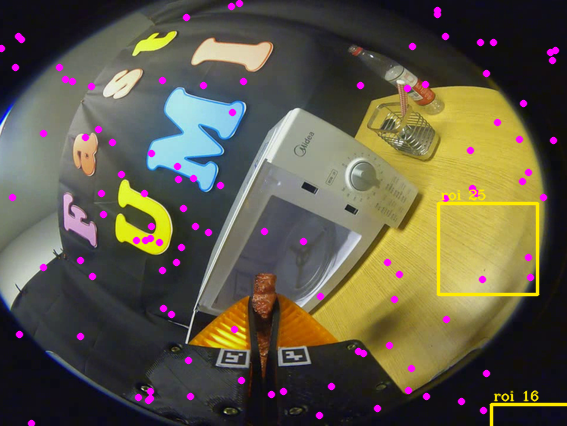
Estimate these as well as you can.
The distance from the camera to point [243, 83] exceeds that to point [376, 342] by 26.6cm.
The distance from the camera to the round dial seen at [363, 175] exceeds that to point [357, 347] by 14.8cm.
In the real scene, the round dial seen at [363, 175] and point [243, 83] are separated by 52.5cm, point to point.
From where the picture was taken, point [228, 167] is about 58.8cm away.
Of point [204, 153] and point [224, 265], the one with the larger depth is point [204, 153].
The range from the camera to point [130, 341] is 47.7cm.
